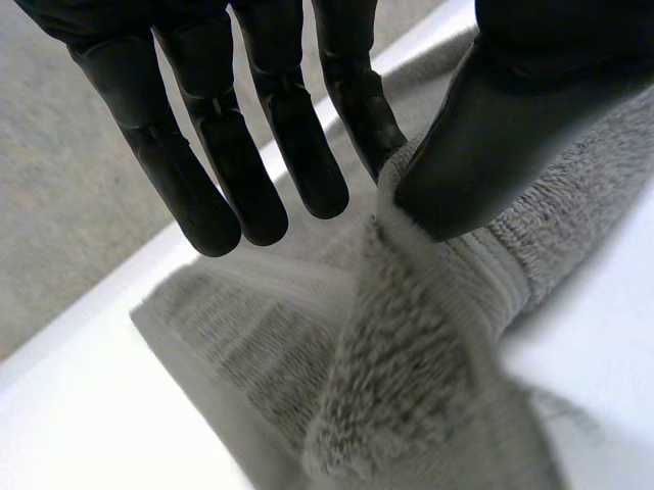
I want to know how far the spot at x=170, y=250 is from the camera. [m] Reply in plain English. The camera is separated from the spot at x=170, y=250 by 0.566 metres.
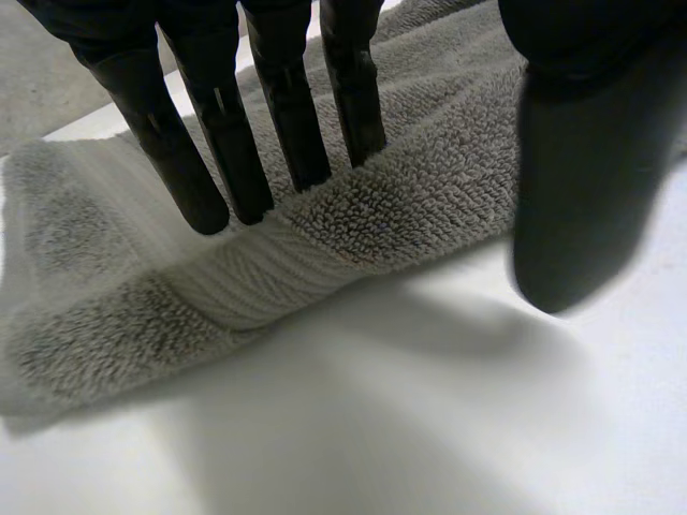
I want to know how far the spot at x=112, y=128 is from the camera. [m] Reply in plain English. The camera is separated from the spot at x=112, y=128 by 0.510 metres.
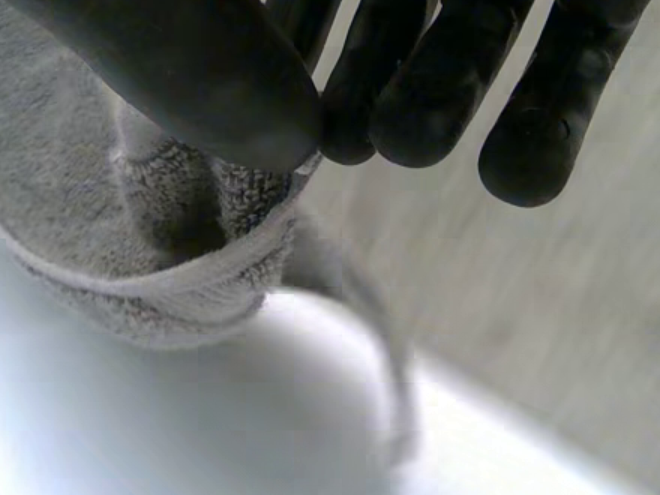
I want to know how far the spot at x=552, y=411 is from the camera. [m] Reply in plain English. The camera is separated from the spot at x=552, y=411 by 0.586 metres.
